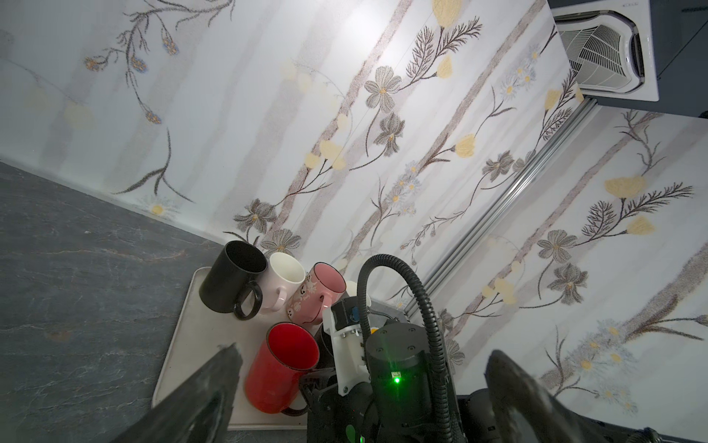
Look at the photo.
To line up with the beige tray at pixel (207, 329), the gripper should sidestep left.
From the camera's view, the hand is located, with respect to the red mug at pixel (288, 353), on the right.
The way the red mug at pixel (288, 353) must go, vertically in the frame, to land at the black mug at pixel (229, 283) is up.
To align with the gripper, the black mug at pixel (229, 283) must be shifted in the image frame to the right.
